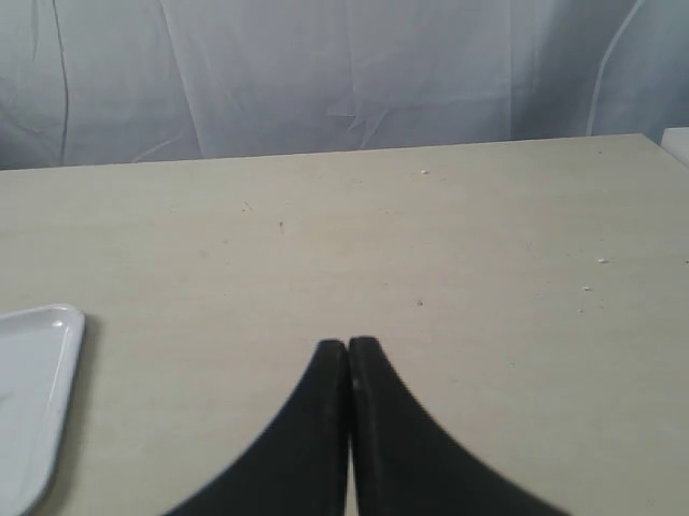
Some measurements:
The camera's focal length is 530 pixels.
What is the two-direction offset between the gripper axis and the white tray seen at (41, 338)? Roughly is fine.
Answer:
Go 23 centimeters left and 14 centimeters down.
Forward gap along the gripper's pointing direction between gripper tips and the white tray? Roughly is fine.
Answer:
Approx. 26 centimeters.
